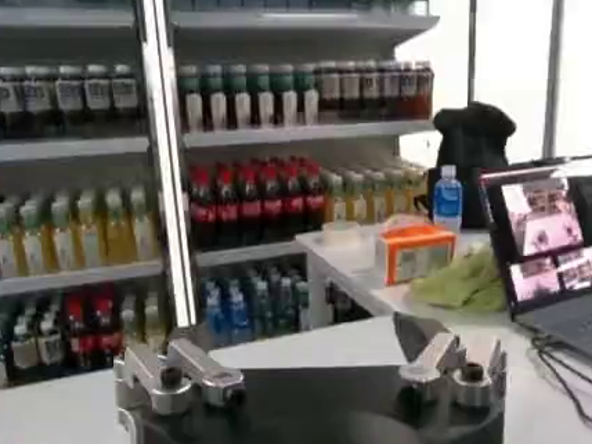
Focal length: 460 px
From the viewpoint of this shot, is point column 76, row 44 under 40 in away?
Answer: No.
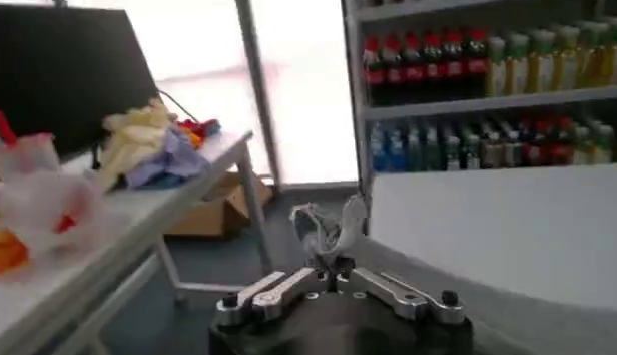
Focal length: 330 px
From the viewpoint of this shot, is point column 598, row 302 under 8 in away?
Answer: No.
